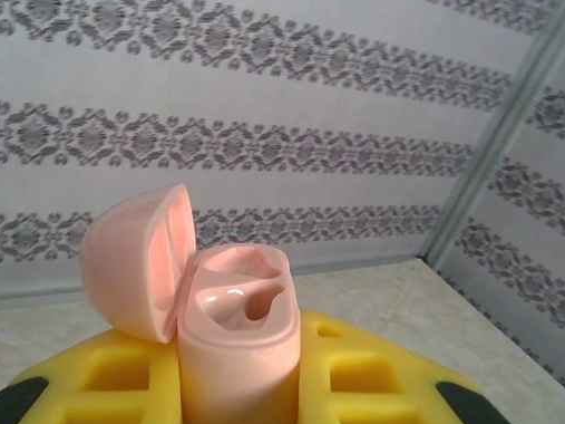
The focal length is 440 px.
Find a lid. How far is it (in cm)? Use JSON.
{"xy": [139, 247], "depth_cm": 6.8}
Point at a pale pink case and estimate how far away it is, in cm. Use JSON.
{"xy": [229, 298], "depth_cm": 8.2}
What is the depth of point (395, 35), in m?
0.595
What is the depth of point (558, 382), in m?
0.704
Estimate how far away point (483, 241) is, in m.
0.822
